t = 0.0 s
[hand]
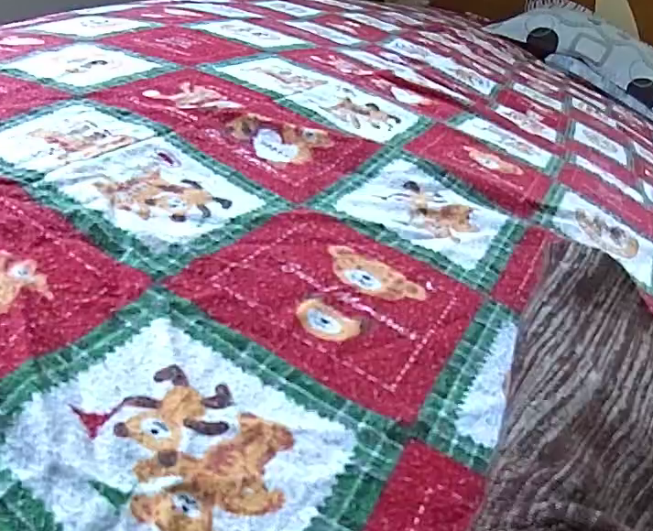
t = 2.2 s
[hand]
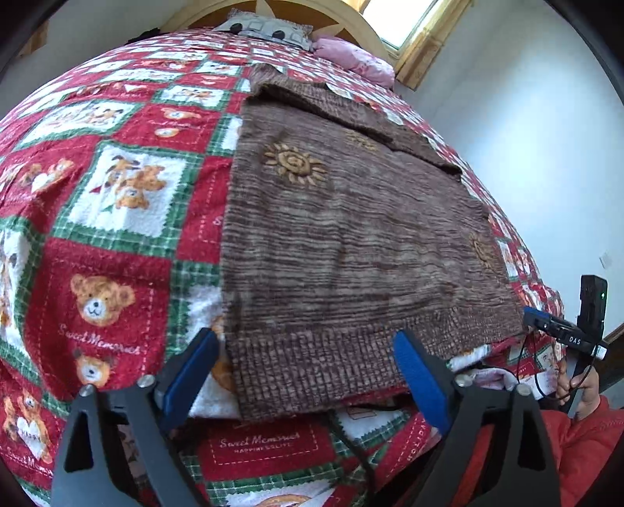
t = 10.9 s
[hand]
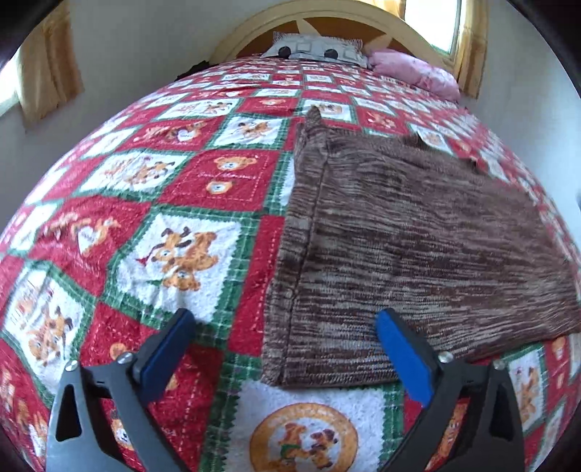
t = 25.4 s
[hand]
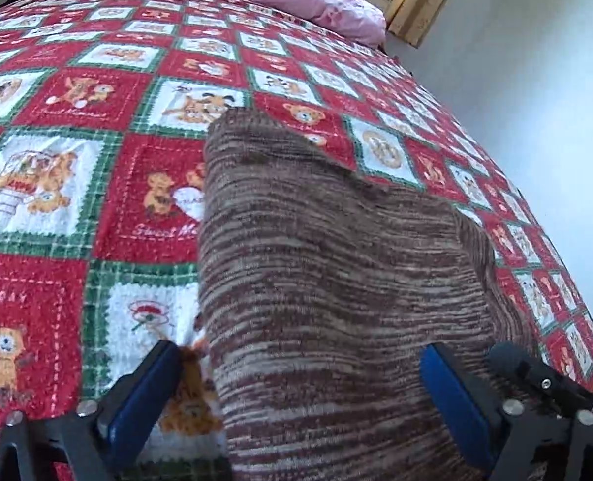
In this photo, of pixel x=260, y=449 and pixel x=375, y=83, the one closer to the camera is pixel x=260, y=449.
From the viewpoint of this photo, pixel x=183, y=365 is 10.1 cm away.
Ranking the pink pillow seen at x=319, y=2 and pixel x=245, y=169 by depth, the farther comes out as the pink pillow seen at x=319, y=2.
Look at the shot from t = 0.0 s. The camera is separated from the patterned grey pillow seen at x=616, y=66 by 117.6 cm.
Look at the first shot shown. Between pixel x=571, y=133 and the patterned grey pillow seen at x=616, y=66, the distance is 75.2 cm.
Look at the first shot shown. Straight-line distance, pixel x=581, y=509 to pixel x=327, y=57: 45.1 cm.
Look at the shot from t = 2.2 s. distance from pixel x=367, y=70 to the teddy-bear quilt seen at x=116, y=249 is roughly 164.9 cm
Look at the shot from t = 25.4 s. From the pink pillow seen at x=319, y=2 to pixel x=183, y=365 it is 123.1 cm.
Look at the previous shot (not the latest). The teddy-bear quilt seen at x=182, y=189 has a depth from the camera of 17.2 cm.
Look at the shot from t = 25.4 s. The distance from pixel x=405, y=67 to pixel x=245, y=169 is 188.2 cm.
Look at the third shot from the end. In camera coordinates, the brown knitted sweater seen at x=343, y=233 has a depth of 16.6 cm.
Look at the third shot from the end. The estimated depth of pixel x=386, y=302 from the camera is 15.2 cm.
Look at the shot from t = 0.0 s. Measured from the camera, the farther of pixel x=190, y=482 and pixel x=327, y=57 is pixel x=327, y=57.
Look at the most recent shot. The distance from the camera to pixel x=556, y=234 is 100.9 cm.
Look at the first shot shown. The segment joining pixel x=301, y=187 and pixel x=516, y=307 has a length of 11.3 cm.
